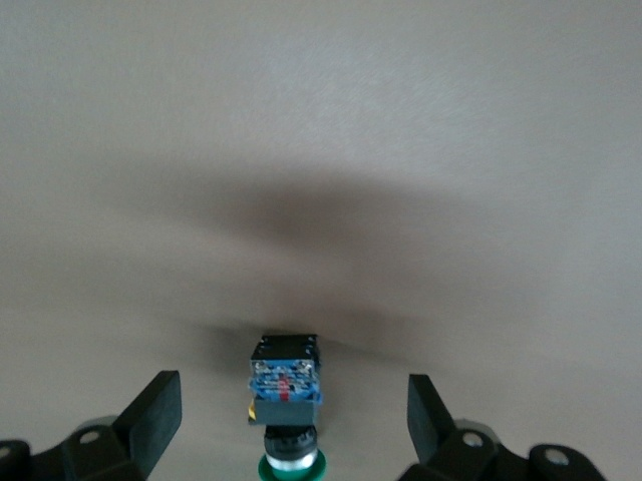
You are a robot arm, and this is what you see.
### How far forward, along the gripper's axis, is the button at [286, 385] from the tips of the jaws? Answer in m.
0.032 meters

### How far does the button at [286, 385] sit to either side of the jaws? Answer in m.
0.008 meters left

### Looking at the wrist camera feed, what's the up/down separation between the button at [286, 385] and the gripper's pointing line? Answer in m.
0.017 meters down

